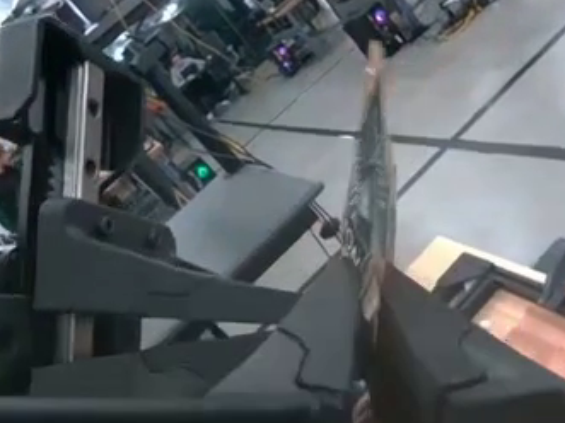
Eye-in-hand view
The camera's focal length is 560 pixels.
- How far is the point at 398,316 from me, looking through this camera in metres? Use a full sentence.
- The depth at the point at 398,316 is 0.08 m.
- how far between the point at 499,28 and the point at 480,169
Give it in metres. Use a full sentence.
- The point at 499,28 and the point at 480,169 are 1.74 m apart.
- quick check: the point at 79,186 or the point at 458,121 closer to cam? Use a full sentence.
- The point at 79,186 and the point at 458,121 differ in depth, and the closer of them is the point at 79,186.
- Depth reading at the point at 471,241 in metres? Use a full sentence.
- The distance from the camera to the point at 471,241 is 2.24 m.
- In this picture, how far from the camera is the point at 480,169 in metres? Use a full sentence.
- In camera coordinates, the point at 480,169 has a depth of 2.59 m.
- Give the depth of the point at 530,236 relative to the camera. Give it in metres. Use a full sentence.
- The distance between the lens and the point at 530,236 is 2.02 m.
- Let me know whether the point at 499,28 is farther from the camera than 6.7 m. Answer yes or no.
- No.
